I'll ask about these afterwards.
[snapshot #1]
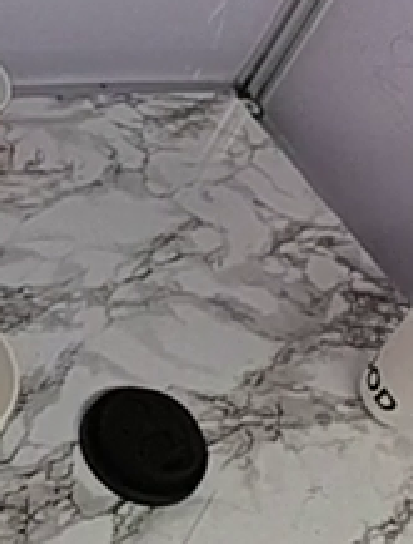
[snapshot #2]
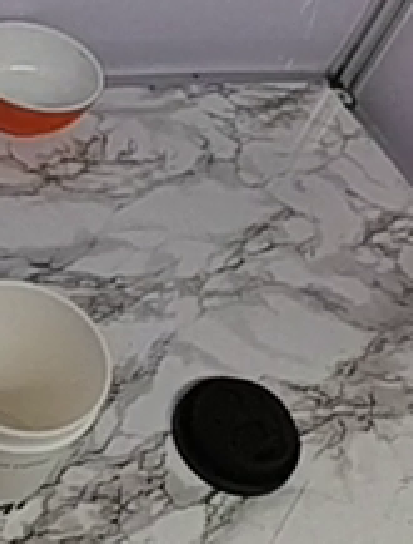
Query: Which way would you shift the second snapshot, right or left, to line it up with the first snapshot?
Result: Left.
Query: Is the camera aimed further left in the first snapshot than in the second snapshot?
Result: No.
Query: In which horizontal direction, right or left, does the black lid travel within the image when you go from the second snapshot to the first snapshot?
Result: Left.
